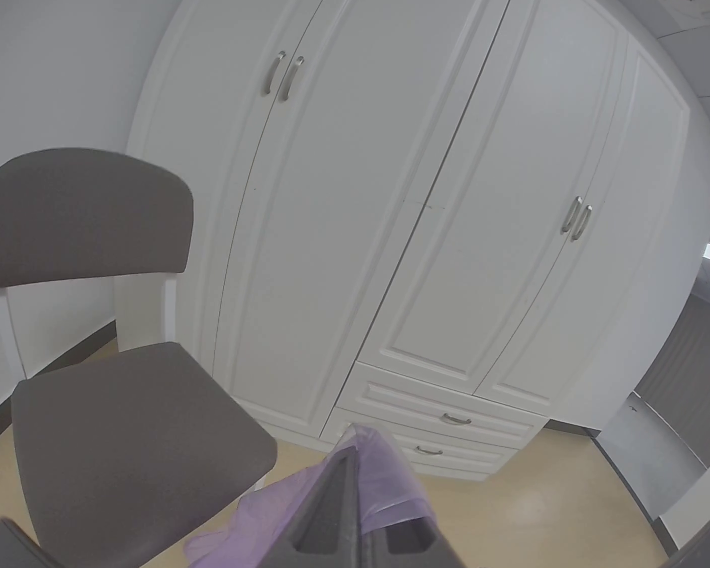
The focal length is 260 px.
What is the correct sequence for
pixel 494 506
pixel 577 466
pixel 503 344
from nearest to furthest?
1. pixel 503 344
2. pixel 494 506
3. pixel 577 466

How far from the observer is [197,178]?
0.566 metres

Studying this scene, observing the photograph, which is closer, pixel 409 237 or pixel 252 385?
pixel 409 237

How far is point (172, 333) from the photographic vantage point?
1.681ft

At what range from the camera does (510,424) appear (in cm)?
76.5

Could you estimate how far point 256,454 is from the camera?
342 millimetres

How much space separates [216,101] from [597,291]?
1.156 metres

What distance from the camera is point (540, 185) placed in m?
0.551

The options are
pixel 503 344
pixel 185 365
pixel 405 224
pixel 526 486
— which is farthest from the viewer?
pixel 526 486

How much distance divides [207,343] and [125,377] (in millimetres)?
345

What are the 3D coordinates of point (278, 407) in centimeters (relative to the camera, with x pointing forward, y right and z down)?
(76.3, -25.1, 39.3)

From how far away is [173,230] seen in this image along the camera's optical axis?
17.19 inches

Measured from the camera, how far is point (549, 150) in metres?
0.523

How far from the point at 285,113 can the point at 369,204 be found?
281 millimetres

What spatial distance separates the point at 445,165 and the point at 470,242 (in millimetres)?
188

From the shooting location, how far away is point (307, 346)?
691 millimetres

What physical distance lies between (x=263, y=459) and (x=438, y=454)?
747 mm

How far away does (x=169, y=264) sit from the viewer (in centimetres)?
45.4

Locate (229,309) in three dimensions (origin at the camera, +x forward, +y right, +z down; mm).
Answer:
(664, -341, 63)

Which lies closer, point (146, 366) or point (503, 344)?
point (146, 366)

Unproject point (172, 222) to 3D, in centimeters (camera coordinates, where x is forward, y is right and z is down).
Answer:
(43.0, -34.2, -12.5)

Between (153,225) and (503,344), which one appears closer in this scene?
(153,225)

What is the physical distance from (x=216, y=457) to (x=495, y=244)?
72.1cm
